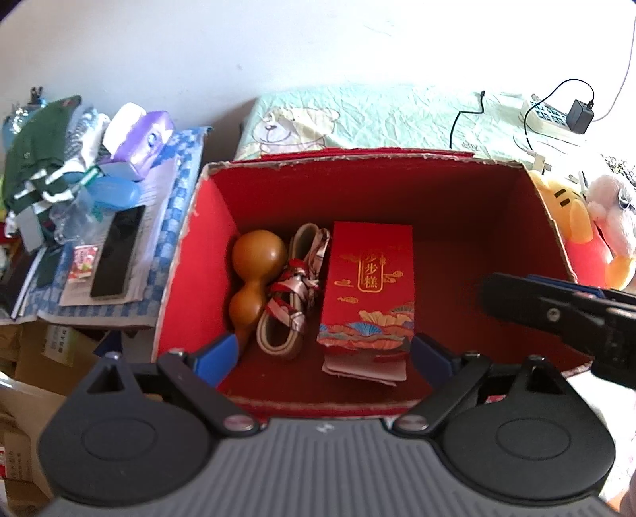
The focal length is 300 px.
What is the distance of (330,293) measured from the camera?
260mm

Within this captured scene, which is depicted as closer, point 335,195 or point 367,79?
point 335,195

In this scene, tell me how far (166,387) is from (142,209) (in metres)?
0.434

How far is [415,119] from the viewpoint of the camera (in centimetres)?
47.1

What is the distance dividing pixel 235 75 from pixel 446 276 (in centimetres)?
55.7

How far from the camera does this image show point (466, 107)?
49.4cm

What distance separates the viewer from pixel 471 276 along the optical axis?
30.3 cm

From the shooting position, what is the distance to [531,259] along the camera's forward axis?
21.9cm

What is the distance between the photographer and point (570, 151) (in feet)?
1.382

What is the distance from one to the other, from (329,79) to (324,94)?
1.68 inches

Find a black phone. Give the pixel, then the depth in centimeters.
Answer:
(117, 250), 37.2 centimeters

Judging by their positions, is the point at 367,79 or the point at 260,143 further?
the point at 367,79

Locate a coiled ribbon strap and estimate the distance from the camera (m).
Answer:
(292, 302), 0.257 m

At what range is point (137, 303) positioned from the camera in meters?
0.333

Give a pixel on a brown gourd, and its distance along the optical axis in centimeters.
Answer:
(254,274), 27.9 centimeters

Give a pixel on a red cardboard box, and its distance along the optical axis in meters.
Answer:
[456,207], 0.277 meters

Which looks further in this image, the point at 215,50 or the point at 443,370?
the point at 215,50

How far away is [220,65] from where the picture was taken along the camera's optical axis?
481 mm

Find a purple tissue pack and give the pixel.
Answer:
(137, 139)

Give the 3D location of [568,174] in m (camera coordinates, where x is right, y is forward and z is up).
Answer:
(0.440, 0.387, 0.163)

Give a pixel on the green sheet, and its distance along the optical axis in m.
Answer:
(378, 115), 0.480 m

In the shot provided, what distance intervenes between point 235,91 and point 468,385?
0.665 m

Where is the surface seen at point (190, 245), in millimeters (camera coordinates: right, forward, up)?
(-105, 210, 14)
